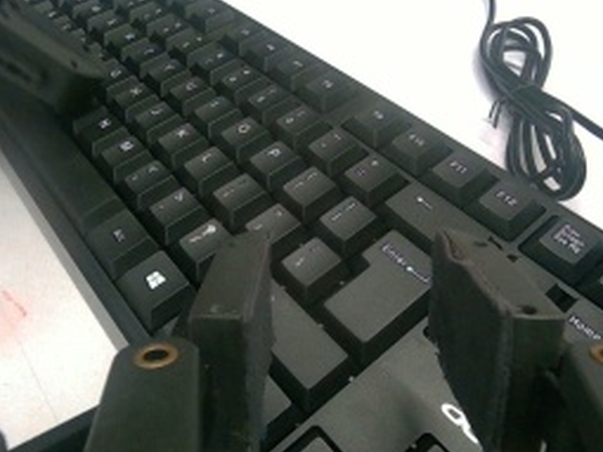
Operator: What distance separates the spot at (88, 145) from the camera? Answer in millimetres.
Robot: Roughly 198 millimetres.
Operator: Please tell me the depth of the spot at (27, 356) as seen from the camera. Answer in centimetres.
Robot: 16.0 centimetres or so.
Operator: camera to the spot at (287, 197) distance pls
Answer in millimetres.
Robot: Looks like 169 millimetres.
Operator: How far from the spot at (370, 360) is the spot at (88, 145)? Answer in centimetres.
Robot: Roughly 13.5 centimetres.
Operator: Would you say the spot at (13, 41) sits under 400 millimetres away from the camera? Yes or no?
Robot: Yes.
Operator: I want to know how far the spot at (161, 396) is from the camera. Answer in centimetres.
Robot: Around 6.3 centimetres.
